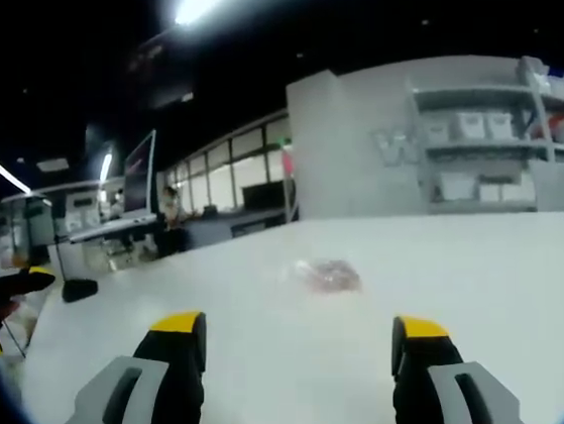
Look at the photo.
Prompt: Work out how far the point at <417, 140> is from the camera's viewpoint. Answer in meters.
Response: 2.088 m

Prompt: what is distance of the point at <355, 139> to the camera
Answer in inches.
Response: 99.1 in

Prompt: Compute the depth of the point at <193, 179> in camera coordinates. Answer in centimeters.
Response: 513.5 cm

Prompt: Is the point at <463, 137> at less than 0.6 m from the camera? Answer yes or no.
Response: No

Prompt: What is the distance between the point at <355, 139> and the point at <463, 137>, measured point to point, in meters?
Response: 1.401 m

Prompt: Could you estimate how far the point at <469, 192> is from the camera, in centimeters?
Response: 154.6 cm

